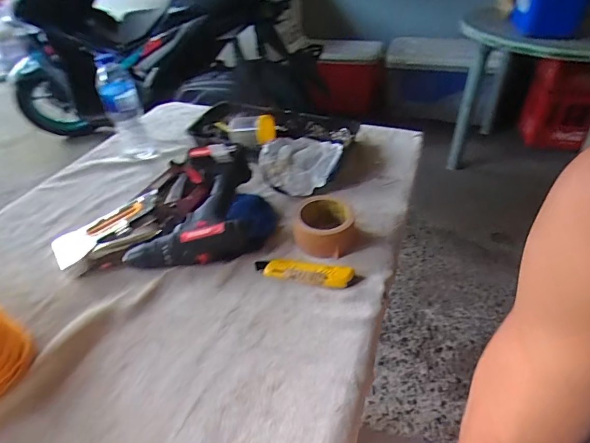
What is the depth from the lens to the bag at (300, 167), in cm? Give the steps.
Opposite edges: (258, 159), (340, 159)
Actual span parallel to the image plane ≈ 16.0 cm
Span in pixels = 340 - 258 = 82 px
Focal length ≈ 390 px
Depth = focal length × actual span / span in pixels = 390 × 16.0 / 82 = 76.1 cm
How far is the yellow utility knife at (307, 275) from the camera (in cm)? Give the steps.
Opposite edges: (254, 264), (359, 277)
Actual span parallel to the image plane ≈ 15.2 cm
Span in pixels = √((359 - 254)² + (277 - 264)²) = 106 px
Depth = focal length × actual span / span in pixels = 390 × 15.2 / 106 = 55.9 cm
